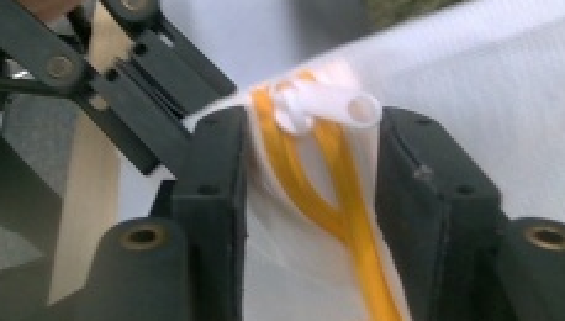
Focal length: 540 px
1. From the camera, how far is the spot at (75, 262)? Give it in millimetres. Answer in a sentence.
The camera's distance to the spot at (75, 262) comes out to 214 mm.
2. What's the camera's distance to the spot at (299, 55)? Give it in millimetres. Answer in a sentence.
The photo places the spot at (299, 55) at a depth of 203 mm.
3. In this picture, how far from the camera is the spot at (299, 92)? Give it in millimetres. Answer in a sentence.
Measured from the camera, the spot at (299, 92) is 92 mm away.
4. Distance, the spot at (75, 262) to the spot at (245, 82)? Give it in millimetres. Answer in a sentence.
The distance separating the spot at (75, 262) and the spot at (245, 82) is roughly 99 mm.
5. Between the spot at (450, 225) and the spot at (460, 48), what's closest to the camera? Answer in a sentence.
Out of the spot at (450, 225) and the spot at (460, 48), closest to the camera is the spot at (450, 225).
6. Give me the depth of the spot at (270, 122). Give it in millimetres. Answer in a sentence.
The spot at (270, 122) has a depth from the camera of 93 mm.
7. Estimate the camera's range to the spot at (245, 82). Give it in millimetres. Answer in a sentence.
The spot at (245, 82) sits 207 mm from the camera.
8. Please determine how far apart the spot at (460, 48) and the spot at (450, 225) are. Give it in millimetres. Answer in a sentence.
The spot at (460, 48) and the spot at (450, 225) are 41 mm apart.
